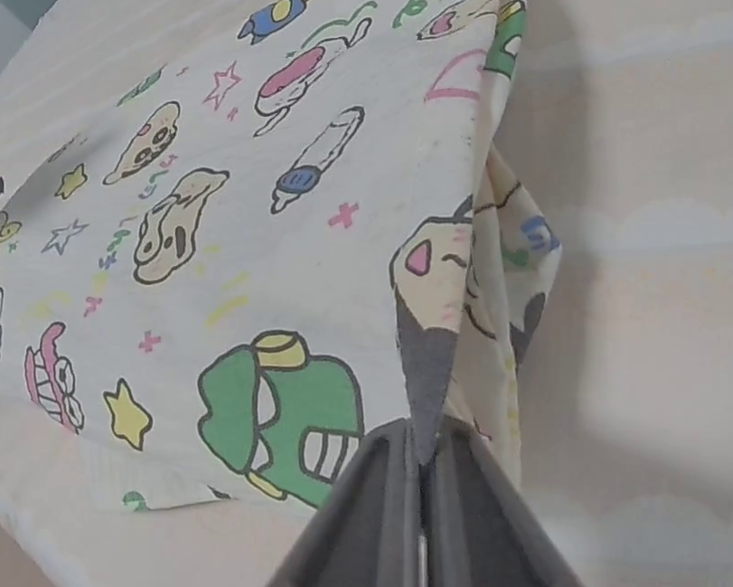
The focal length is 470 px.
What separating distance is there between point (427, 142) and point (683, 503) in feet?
0.337

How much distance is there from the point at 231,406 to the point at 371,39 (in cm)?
12.4

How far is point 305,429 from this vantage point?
10.9 centimetres

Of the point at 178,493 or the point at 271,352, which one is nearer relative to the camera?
the point at 271,352

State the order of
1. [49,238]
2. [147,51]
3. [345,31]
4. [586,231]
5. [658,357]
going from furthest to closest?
[147,51], [49,238], [345,31], [586,231], [658,357]

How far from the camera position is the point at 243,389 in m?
0.118

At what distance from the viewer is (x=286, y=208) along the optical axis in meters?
0.130

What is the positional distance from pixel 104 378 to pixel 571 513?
0.139 m

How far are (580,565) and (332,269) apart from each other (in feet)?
0.298

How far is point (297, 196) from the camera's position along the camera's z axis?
0.424ft

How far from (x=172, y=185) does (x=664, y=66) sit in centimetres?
18.8

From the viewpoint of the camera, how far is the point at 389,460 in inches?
3.18

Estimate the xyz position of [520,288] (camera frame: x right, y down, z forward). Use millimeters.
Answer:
(36, 0, 108)

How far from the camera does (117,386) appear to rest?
14.1 centimetres

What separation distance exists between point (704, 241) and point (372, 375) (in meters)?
0.092

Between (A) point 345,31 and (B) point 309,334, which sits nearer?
(B) point 309,334

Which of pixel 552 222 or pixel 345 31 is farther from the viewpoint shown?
pixel 345 31

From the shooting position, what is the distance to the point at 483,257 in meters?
0.102

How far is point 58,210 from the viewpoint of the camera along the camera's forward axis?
0.695 ft

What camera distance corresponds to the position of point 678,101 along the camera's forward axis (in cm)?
12.1

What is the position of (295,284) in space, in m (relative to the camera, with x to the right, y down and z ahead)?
(-0.018, -0.002, 0.116)

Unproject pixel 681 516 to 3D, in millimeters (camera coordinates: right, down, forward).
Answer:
(68, 54, 90)

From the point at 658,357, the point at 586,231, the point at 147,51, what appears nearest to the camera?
the point at 658,357
